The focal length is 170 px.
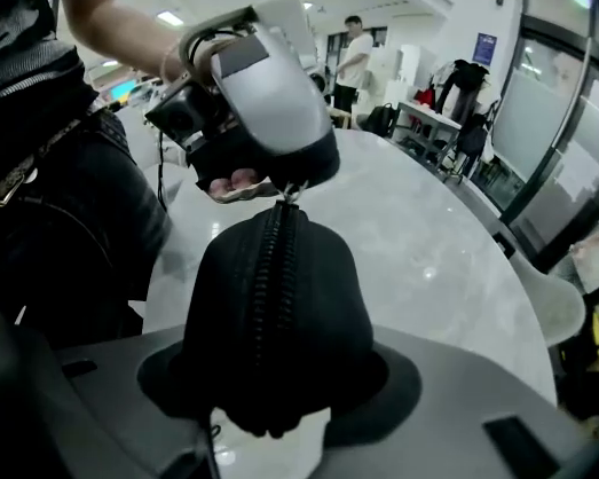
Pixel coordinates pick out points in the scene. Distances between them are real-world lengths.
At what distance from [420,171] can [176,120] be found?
56.7cm

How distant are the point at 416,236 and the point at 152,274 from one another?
0.405m

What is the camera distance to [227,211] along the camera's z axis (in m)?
0.265

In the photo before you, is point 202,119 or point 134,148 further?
point 134,148

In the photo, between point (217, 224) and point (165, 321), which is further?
point (217, 224)

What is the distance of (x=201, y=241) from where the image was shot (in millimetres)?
223

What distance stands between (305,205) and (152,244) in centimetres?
24.4

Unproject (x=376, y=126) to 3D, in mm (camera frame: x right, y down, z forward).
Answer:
(908, -1277, 1704)

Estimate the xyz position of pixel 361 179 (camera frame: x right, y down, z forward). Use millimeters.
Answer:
(137, -130, 360)

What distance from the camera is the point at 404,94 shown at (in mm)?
1916

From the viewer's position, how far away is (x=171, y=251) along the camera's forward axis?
206 millimetres

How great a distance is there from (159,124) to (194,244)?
0.536ft

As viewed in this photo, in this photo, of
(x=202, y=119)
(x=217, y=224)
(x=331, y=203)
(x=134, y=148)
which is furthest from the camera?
(x=134, y=148)

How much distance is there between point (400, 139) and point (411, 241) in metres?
2.854

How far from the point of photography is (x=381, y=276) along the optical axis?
21.7 cm

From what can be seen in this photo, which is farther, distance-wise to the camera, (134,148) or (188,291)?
(134,148)

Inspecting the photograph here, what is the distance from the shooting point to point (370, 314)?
185 mm

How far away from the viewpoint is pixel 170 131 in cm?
10.4

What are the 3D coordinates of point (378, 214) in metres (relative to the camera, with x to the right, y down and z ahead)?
(0.139, -0.042, 0.292)

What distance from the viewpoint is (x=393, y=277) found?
0.217 m

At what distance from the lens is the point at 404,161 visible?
0.459 metres

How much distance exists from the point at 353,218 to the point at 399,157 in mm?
359

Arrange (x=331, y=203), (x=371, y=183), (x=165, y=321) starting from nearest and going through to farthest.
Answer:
(x=165, y=321) < (x=331, y=203) < (x=371, y=183)
